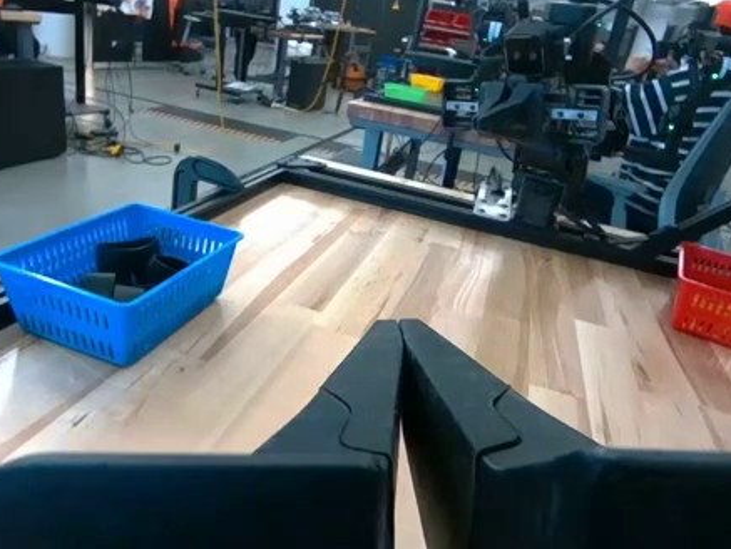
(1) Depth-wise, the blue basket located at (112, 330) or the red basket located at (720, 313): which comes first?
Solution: the blue basket
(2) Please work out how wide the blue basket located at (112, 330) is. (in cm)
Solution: 16.1 cm or so.
